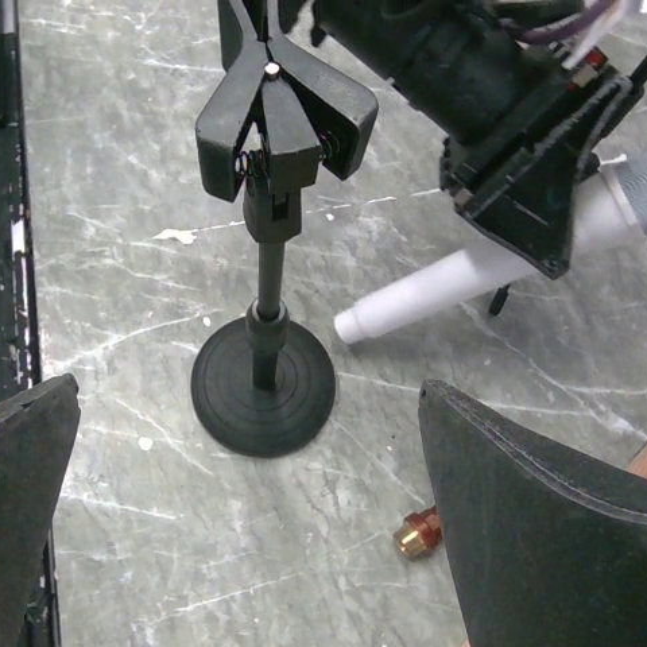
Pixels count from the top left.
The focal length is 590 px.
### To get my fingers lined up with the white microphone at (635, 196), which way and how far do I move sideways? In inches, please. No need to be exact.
8 inches to the right

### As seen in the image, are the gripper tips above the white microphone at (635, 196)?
no

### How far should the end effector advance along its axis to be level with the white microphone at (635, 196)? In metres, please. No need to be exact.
roughly 0.18 metres

